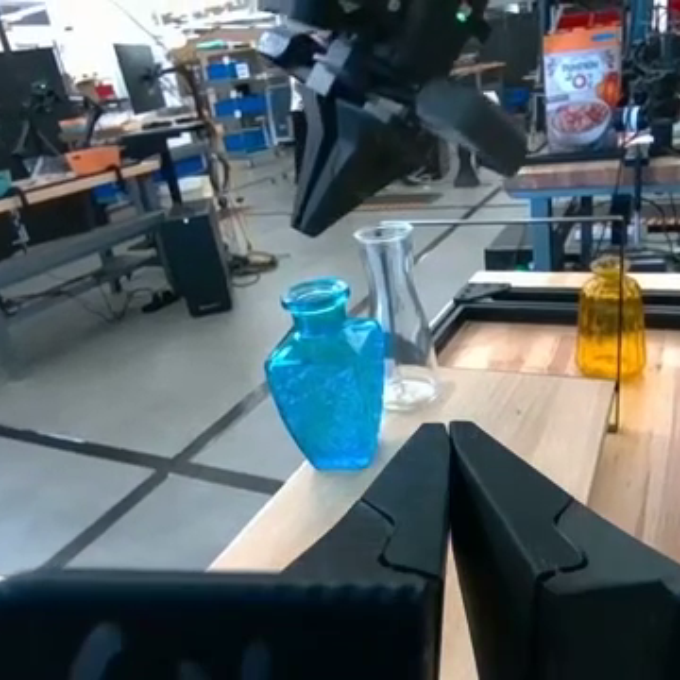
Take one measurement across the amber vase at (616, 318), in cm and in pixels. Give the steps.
Real size ≈ 5.8 cm
Opposite edges: (578, 318), (643, 318)
Size in pixels = 643 - 578 = 65 px
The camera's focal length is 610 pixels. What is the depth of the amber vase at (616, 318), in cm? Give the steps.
Depth = focal length × real size / size in pixels = 610 × 5.8 / 65 = 54.4 cm
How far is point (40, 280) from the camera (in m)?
3.823
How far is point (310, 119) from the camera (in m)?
0.342
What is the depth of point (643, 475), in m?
0.458
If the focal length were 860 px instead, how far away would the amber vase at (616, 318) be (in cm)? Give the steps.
Depth = focal length × real size / size in pixels = 860 × 5.8 / 65 = 76.7 cm
